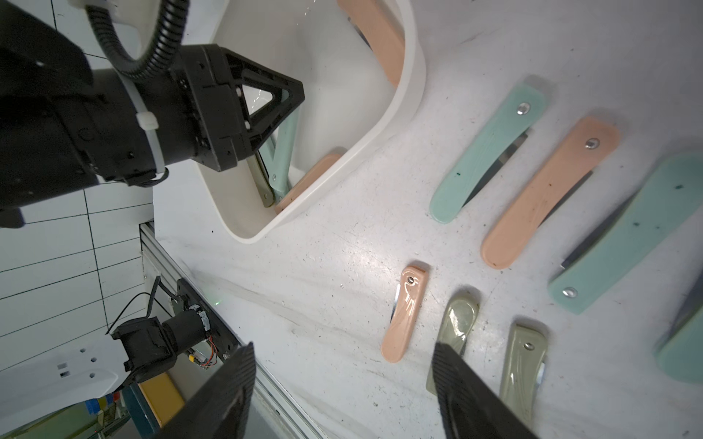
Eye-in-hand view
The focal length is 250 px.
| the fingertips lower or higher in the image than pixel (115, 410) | Higher |
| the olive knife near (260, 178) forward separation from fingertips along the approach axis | 22.4 cm |
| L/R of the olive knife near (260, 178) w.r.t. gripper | Left |
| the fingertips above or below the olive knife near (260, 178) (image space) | Below |
